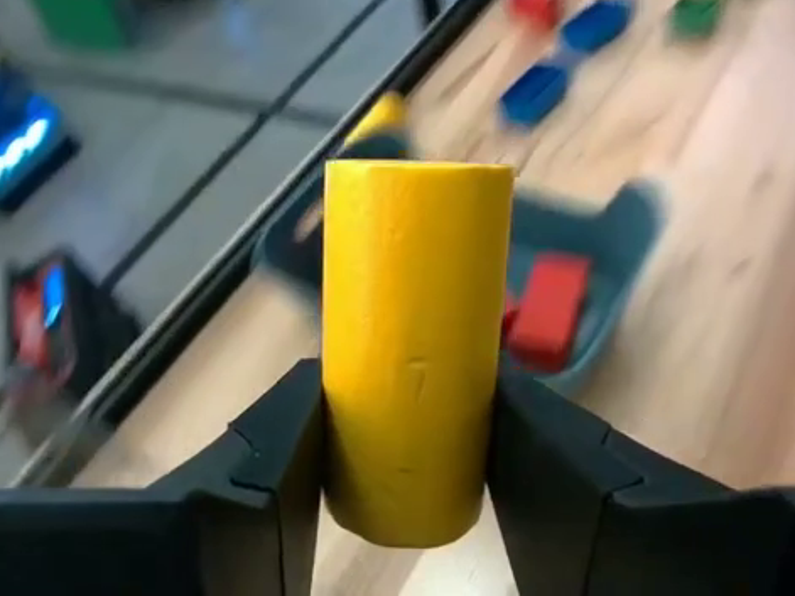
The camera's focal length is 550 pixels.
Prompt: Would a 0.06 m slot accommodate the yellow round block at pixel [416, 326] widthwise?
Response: Yes

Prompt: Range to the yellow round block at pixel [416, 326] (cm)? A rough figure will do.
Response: 8 cm

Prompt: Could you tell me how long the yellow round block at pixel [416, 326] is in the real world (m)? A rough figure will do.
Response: 0.06 m

